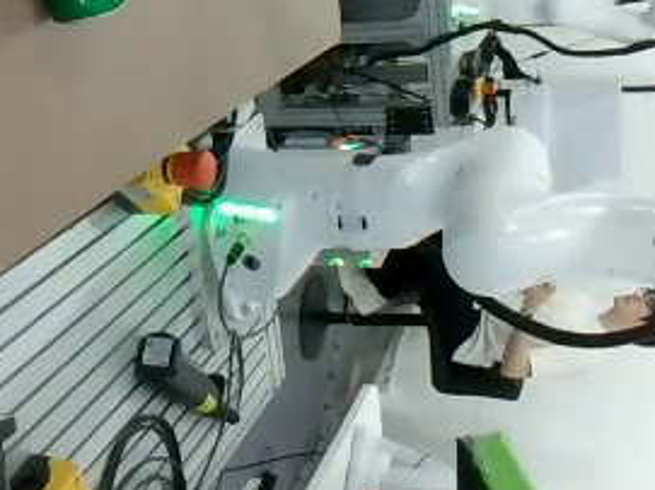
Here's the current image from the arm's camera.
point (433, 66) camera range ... 272.7 centimeters
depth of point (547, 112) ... 276.7 centimeters
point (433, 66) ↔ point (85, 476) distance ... 212.4 centimeters
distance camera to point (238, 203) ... 106.5 centimeters
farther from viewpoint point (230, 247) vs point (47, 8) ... Point (230, 247)
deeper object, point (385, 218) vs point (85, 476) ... Point (385, 218)
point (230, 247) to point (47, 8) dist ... 57.6 centimeters
